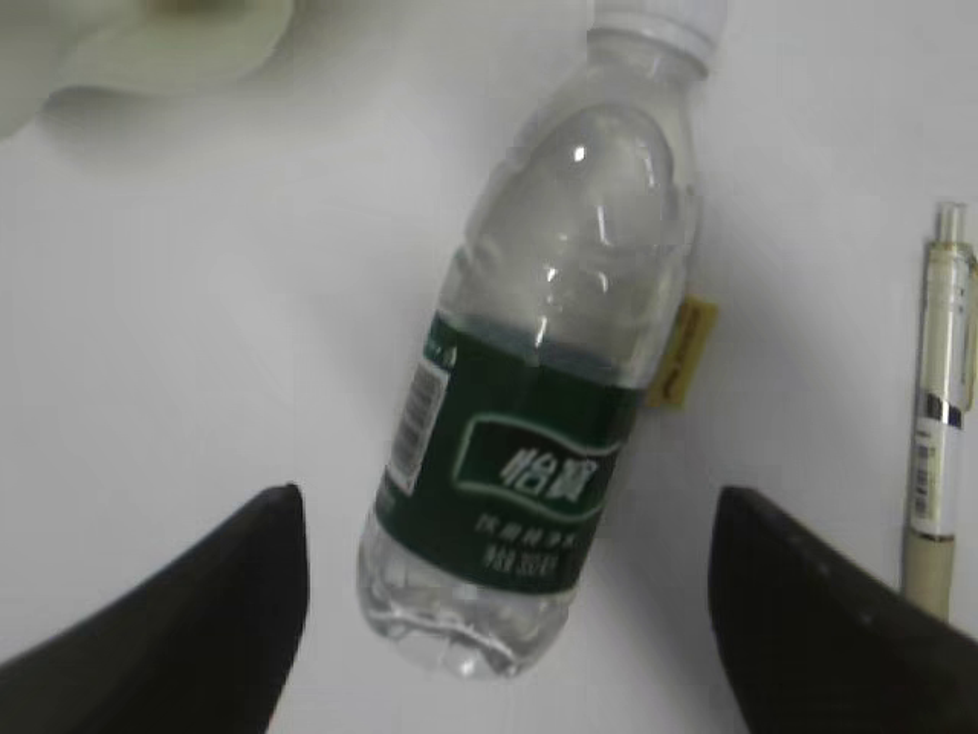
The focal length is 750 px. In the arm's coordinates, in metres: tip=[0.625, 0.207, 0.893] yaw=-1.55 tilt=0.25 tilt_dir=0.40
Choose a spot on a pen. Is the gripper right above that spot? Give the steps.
Pen: pixel (945, 383)
Going straight down, the gripper lands at: (525, 459)
Error right in the picture ≈ 0.114 m
Error up in the picture ≈ 0.012 m
Picture right, in the arm's axes = (cos(yaw), sin(yaw)) = (cos(-1.55), sin(-1.55)) = (0.021, -1.000)
Picture up, in the arm's axes = (-sin(yaw), cos(yaw)) = (1.000, 0.021)
Move = error right × picture right + error up × picture up = 0.114 × (0.021, -1.000) + 0.012 × (1.000, 0.021) = (0.014, -0.114) m
Goal = tip + move = (0.625, 0.207) + (0.014, -0.114) = (0.639, 0.093) m
Length of the move = √(0.014² + (-0.114)²) = 0.115 m
Lined up (within 0.02 m)? 0.115 ≥ 0.02, so no
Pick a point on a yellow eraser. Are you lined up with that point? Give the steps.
Yellow eraser: pixel (697, 314)
Going straight down, the gripper lands at: (525, 459)
Error right in the picture ≈ 0.047 m
Error up in the picture ≈ 0.030 m
Picture right, in the arm's axes = (cos(yaw), sin(yaw)) = (cos(-1.55), sin(-1.55)) = (0.021, -1.000)
Picture up, in the arm's axes = (-sin(yaw), cos(yaw)) = (1.000, 0.021)
Move = error right × picture right + error up × picture up = 0.047 × (0.021, -1.000) + 0.030 × (1.000, 0.021) = (0.031, -0.046) m
Goal = tip + move = (0.625, 0.207) + (0.031, -0.046) = (0.656, 0.161) m
Length of the move = √(0.031² + (-0.046)²) = 0.055 m
Lined up (within 0.02 m)? 0.055 ≥ 0.02, so no
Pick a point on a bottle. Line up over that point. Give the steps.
Bottle: pixel (566, 283)
Going straight down, the gripper lands at: (525, 459)
Error right in the picture ≈ 0.009 m
Error up in the picture ≈ 0.041 m
Picture right, in the arm's axes = (cos(yaw), sin(yaw)) = (cos(-1.55), sin(-1.55)) = (0.021, -1.000)
Picture up, in the arm's axes = (-sin(yaw), cos(yaw)) = (1.000, 0.021)
Move = error right × picture right + error up × picture up = 0.009 × (0.021, -1.000) + 0.041 × (1.000, 0.021) = (0.041, -0.008) m
Goal = tip + move = (0.625, 0.207) + (0.041, -0.008) = (0.666, 0.199) m
Length of the move = √(0.041² + (-0.008)²) = 0.042 m
Lined up to begin with (within 0.02 m)? 0.042 ≥ 0.02, so no
